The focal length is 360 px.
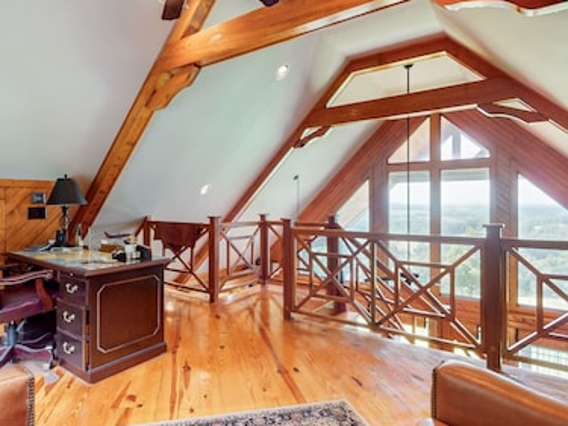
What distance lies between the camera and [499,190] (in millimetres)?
6331

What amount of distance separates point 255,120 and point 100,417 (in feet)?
11.5

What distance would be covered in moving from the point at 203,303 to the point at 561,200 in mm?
5425

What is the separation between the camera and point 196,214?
5.56m

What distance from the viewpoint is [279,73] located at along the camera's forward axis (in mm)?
4065

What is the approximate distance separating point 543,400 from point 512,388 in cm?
8

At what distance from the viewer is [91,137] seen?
10.7ft

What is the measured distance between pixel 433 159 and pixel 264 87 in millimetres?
3981

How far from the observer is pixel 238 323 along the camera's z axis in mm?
3863

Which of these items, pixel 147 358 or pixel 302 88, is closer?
pixel 147 358

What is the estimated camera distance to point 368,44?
15.2 feet

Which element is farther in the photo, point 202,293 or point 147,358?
point 202,293

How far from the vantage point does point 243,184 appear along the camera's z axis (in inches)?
231

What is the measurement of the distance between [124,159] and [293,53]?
2.12 metres

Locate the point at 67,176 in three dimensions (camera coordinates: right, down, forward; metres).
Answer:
(-2.23, -0.37, 3.48)

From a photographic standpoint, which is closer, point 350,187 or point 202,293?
point 202,293

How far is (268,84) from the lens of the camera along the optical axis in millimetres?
4097

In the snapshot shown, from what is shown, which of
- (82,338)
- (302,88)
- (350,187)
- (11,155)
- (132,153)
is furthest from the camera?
(350,187)

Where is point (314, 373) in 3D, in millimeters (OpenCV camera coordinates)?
(199, 1196, 2814)

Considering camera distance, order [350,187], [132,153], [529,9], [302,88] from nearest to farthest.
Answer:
[529,9] → [132,153] → [302,88] → [350,187]

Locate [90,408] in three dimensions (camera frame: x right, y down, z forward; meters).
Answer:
(-1.22, 1.21, 2.17)

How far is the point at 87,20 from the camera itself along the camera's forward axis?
7.74ft

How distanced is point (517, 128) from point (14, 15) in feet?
22.0
